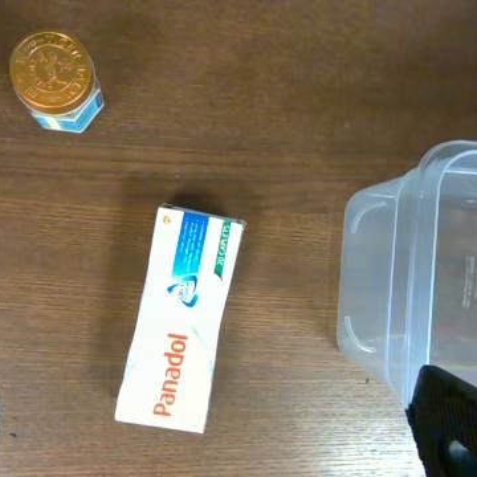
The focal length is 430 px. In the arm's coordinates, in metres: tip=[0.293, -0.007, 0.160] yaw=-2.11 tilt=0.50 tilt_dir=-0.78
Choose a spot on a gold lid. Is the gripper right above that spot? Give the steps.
Gold lid: at (52, 70)
Spot straight below the gripper: (173, 309)
Gap right in the picture ~ -0.061 m
Gap up in the picture ~ 0.118 m
Picture right, in the arm's axes = (cos(yaw), sin(yaw)) = (cos(-2.11), sin(-2.11)) = (-0.513, -0.858)
Picture up, in the arm's axes = (-sin(yaw), cos(yaw)) = (0.858, -0.513)
Move = gap right * picture right + gap up * picture up = -0.061 * (-0.513, -0.858) + 0.118 * (0.858, -0.513) = (0.133, -0.008) m
Target = tip + move = (0.293, -0.007) + (0.133, -0.008) = (0.426, -0.015) m
Distance to move = sqrt(0.133**2 + (-0.008)**2) = 0.133 m
Lined up (within 0.02 m)? 0.133 >= 0.02, so no
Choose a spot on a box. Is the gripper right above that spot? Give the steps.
Box: at (167, 384)
Spot straight below the gripper: (173, 309)
Gap right in the picture ~ -0.003 m
Gap up in the picture ~ -0.041 m
Picture right, in the arm's axes = (cos(yaw), sin(yaw)) = (cos(-2.11), sin(-2.11)) = (-0.513, -0.858)
Picture up, in the arm's axes = (-sin(yaw), cos(yaw)) = (0.858, -0.513)
Move = gap right * picture right + gap up * picture up = -0.003 * (-0.513, -0.858) + (-0.041) * (0.858, -0.513) = (-0.034, 0.024) m
Target = tip + move = (0.293, -0.007) + (-0.034, 0.024) = (0.259, 0.017) m
Distance to move = sqrt((-0.034)**2 + 0.024**2) = 0.042 m
Lined up (within 0.02 m)? 0.042 >= 0.02, so no
